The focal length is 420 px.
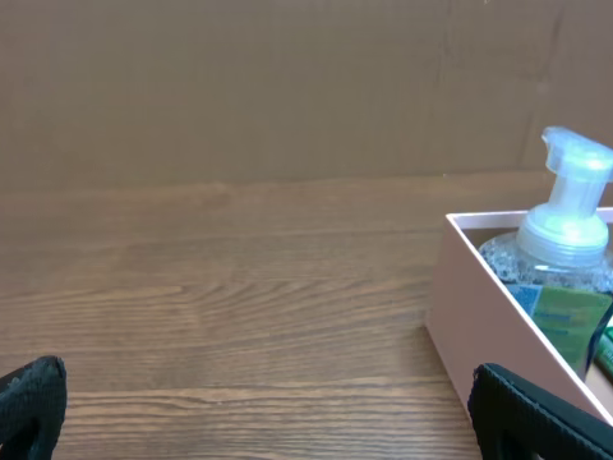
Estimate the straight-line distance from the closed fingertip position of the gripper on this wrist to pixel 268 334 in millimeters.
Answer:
253

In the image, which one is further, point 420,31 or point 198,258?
point 420,31

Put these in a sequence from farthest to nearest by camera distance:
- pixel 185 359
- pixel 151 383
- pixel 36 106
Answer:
pixel 36 106, pixel 185 359, pixel 151 383

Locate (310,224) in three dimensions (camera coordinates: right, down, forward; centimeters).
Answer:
(0.4, -0.7, 50.1)

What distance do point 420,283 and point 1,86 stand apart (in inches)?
22.37

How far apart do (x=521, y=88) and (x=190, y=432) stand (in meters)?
0.58

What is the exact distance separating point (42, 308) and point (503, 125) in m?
0.62

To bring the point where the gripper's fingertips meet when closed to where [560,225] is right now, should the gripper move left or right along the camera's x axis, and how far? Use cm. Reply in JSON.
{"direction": "right", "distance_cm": 14.8}

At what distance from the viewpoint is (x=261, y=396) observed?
0.946 feet

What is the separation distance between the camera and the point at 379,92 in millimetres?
564

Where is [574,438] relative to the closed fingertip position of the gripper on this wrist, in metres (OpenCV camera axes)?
(0.051, -0.001, -0.027)

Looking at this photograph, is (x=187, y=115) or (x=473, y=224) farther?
(x=187, y=115)

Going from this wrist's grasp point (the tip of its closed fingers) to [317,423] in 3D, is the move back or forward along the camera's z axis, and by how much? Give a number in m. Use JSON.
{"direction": "forward", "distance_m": 0.177}

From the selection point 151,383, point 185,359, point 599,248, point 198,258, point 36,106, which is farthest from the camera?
point 36,106

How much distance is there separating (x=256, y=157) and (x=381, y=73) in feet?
0.66

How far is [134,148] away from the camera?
566 millimetres

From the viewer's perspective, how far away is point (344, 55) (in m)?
0.53

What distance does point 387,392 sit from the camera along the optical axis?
0.29 m

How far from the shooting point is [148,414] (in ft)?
0.89

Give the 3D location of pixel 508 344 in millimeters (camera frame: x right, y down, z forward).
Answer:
(106, 60, 227)

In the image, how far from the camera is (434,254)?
447 millimetres

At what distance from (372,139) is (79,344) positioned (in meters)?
0.45

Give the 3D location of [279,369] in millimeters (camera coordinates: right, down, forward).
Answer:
(-21, 105, 309)

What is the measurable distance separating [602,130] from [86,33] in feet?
2.35

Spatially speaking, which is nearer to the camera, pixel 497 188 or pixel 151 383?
pixel 151 383

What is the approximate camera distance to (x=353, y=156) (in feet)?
1.99

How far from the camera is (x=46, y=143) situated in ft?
1.80
